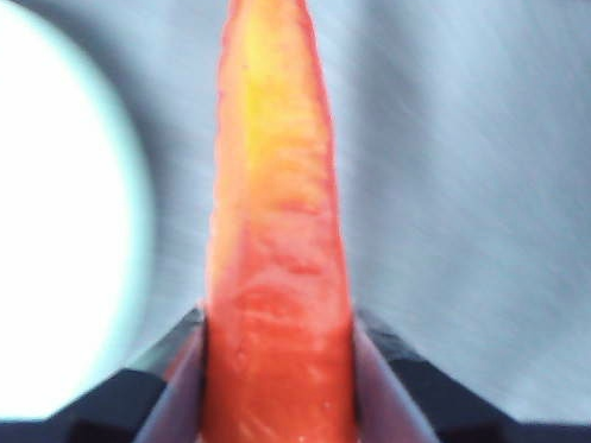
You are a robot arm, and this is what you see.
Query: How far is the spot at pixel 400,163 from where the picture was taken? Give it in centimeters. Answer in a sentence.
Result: In this image, the depth of the spot at pixel 400,163 is roughly 20.6 centimeters.
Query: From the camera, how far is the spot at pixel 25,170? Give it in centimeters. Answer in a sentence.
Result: The camera is separated from the spot at pixel 25,170 by 22.3 centimeters.
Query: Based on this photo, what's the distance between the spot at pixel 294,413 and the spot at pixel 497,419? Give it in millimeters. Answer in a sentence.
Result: As the crow flies, the spot at pixel 294,413 to the spot at pixel 497,419 is 37 millimeters.
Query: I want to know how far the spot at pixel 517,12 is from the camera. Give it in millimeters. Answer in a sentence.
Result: Relative to the camera, the spot at pixel 517,12 sits at a depth of 203 millimeters.
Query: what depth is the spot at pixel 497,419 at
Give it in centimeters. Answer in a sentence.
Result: The z-distance from the camera to the spot at pixel 497,419 is 9.4 centimeters.
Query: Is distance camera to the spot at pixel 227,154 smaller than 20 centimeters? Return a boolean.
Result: True
